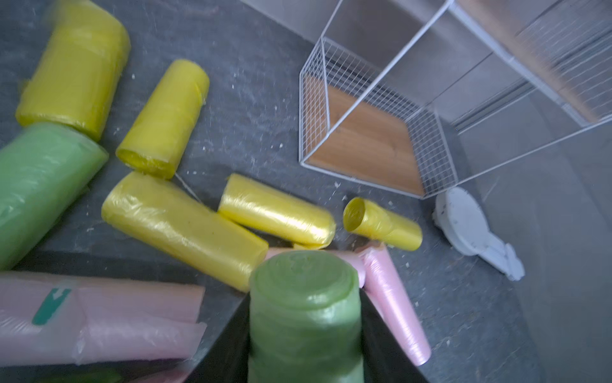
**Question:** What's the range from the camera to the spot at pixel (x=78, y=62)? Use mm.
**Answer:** 203mm.

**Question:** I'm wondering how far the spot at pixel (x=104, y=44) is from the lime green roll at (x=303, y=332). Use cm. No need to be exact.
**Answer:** 32cm

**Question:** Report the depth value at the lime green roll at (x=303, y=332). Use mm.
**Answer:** I'd say 65mm.

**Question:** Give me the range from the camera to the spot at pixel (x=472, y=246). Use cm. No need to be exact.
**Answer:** The spot at pixel (x=472, y=246) sits about 40cm away.

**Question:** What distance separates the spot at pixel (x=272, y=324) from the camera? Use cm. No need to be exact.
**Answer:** The spot at pixel (x=272, y=324) sits about 7cm away.

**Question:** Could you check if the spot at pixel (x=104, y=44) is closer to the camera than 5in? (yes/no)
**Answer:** No

